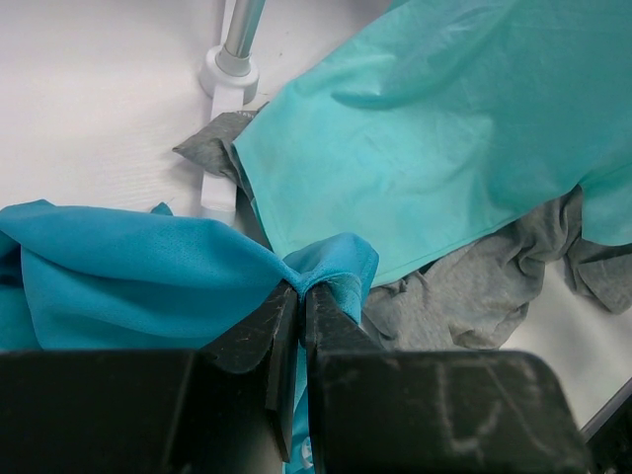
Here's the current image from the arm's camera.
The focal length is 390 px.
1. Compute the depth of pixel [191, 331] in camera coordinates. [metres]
0.182
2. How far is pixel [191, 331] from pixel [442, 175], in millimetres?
331
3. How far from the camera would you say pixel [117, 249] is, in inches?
7.4
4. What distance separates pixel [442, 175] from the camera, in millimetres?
422
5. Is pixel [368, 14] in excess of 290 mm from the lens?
yes
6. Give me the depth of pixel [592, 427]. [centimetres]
38.4
